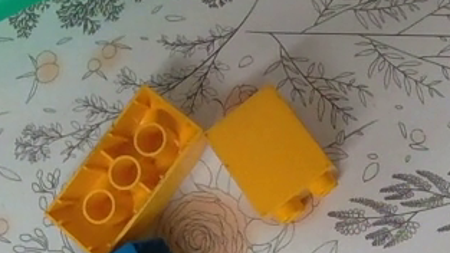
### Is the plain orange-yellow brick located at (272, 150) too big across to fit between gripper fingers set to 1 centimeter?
yes

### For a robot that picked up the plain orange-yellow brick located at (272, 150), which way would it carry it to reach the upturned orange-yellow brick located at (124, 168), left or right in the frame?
left

